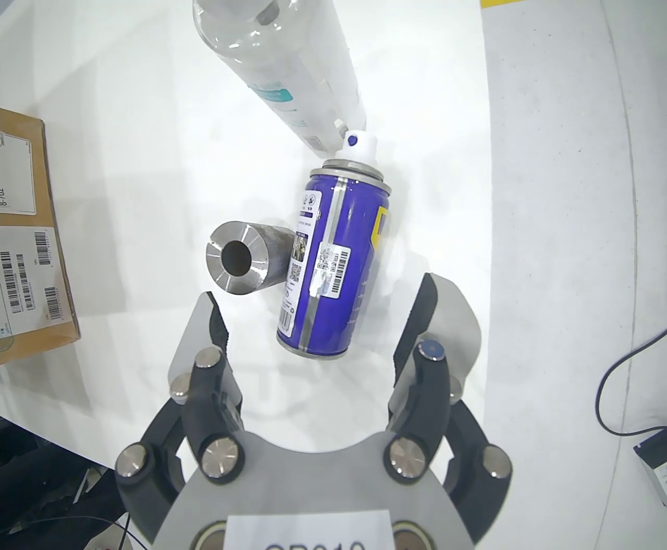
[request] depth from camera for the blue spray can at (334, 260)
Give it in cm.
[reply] 12.2cm, roughly.
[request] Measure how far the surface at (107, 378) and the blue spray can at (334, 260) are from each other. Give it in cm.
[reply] Straight line: 30.6cm.
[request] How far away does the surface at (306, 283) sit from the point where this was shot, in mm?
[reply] 128mm.
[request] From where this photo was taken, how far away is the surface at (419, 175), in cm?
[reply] The camera is 14.7cm from the surface at (419, 175).
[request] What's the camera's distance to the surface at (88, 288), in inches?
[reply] Around 9.8in.
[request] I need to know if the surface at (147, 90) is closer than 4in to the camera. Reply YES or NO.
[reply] NO
